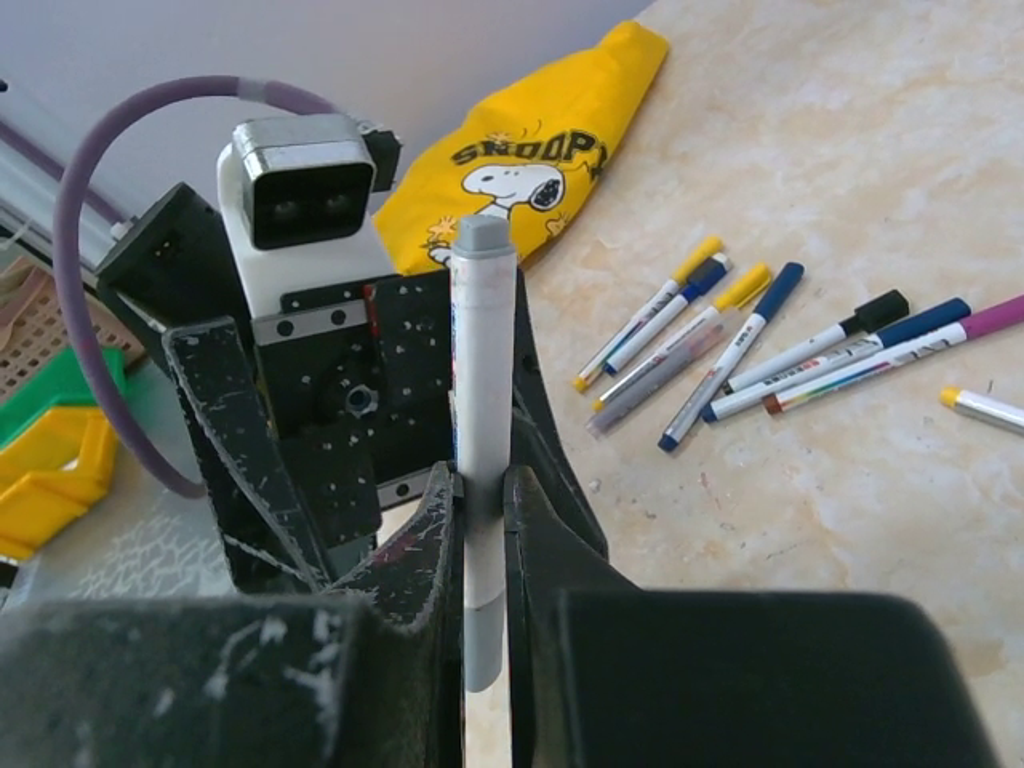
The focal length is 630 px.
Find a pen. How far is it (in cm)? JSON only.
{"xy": [776, 295], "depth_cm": 37.7}
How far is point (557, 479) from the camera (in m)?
0.23
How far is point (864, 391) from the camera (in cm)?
32.5
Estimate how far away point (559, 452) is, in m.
0.23
